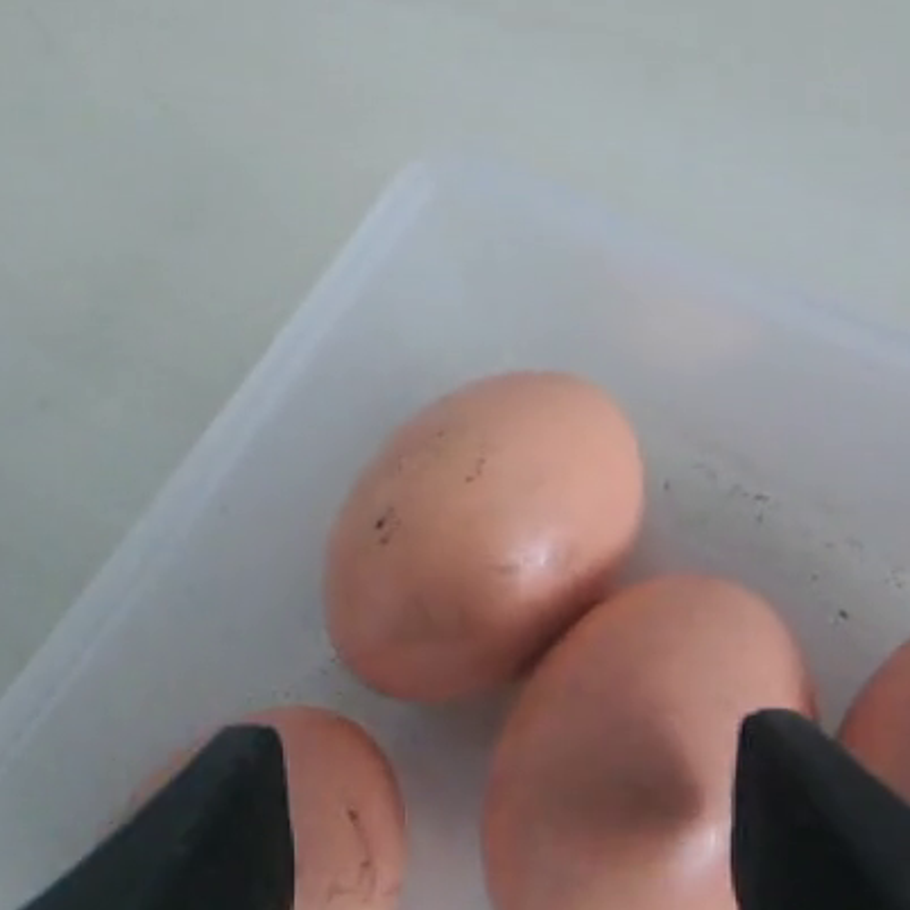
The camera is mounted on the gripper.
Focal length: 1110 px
Based on the photo, the length of the placed egg @ (485, 528) is estimated at 6 centimetres.
